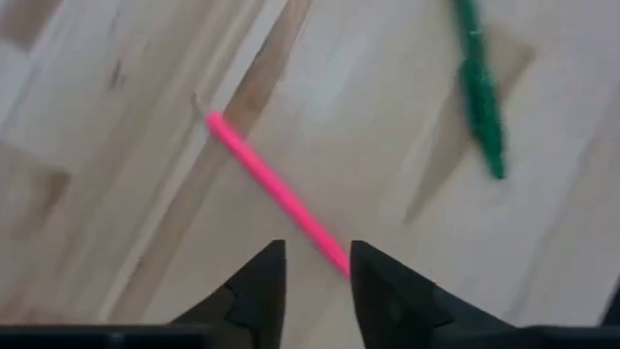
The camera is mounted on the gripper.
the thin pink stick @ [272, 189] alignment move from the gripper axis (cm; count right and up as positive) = -1.9, 0.2
